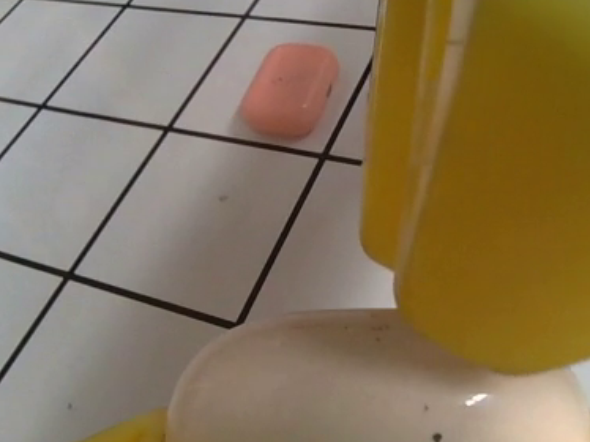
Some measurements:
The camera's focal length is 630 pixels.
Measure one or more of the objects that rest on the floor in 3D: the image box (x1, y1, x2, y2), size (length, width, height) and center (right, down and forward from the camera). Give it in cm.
1. pink soap bar: [240, 44, 339, 139]; [5.5, 4.0, 2.1]; [0.0, -6.8, 34.0] cm

